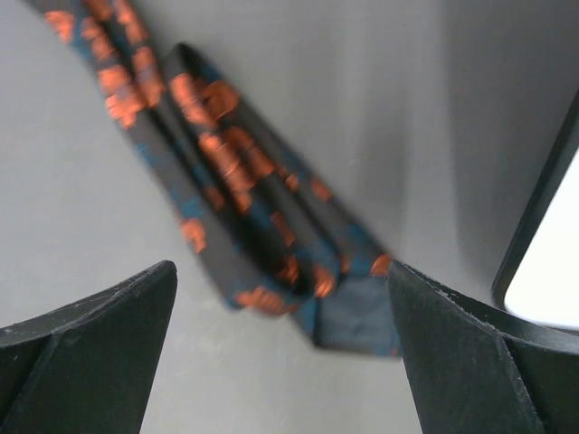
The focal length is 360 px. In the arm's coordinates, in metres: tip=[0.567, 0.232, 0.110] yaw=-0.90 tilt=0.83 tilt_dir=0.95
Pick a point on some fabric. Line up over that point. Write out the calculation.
Fabric: pixel (278, 244)
Where the gripper would land: (312, 246)
Error right in the picture ≈ -0.019 m
Error up in the picture ≈ 0.001 m
Picture right, in the arm's axes = (cos(yaw), sin(yaw)) = (cos(-0.90), sin(-0.90)) = (0.622, -0.783)
Picture up, in the arm's axes = (-sin(yaw), cos(yaw)) = (0.783, 0.622)
Move = error right × picture right + error up × picture up = -0.019 × (0.622, -0.783) + 0.001 × (0.783, 0.622) = (-0.011, 0.015) m
Target = tip + move = (0.567, 0.232) + (-0.011, 0.015) = (0.556, 0.247) m
Distance to move = √((-0.011)² + 0.015²) = 0.019 m
Lined up before moving (within 0.02 m)? 0.019 < 0.02, so yes
